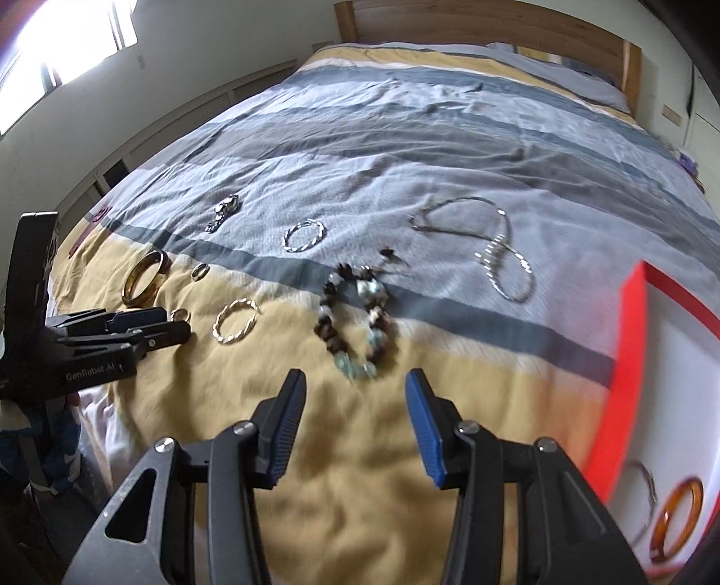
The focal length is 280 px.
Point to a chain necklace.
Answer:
(500, 251)

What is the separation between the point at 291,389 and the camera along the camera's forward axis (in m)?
0.096

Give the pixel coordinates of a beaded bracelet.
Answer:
(355,315)

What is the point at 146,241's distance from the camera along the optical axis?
0.289 m

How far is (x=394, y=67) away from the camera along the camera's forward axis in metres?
0.823

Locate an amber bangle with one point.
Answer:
(679,517)

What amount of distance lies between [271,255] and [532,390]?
0.217 meters

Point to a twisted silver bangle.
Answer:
[303,234]

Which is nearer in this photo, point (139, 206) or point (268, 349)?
point (268, 349)

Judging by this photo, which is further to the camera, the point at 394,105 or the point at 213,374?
the point at 394,105

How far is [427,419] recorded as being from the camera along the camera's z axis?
0.077 metres

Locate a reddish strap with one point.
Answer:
[89,228]

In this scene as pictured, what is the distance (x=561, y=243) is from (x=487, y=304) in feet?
0.359

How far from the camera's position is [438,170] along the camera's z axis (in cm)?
26.7

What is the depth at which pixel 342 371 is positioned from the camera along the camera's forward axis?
0.153 m

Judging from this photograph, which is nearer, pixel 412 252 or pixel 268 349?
pixel 268 349

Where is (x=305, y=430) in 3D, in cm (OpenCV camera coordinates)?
(-2.7, 6.8, 13.5)

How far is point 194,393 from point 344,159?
0.983ft

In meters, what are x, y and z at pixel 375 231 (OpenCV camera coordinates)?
(0.016, -0.058, 0.219)

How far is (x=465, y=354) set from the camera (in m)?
0.150

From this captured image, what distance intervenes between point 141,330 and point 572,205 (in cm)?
40.3

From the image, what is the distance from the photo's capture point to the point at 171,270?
9.52 inches

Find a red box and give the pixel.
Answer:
[630,360]
